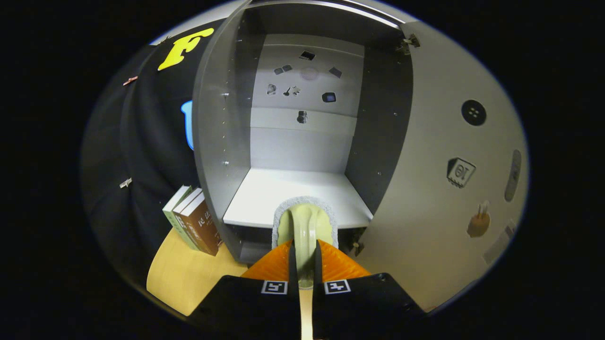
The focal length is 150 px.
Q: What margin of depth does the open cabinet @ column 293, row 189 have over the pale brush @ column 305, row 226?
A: ~11.2 in
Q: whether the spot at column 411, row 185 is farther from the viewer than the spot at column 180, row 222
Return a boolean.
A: false
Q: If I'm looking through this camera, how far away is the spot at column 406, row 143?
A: ~9.1 in
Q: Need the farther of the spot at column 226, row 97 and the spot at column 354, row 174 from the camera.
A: the spot at column 354, row 174
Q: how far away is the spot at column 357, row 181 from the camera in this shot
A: ~17.9 in
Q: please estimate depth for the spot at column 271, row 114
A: ~17.4 in
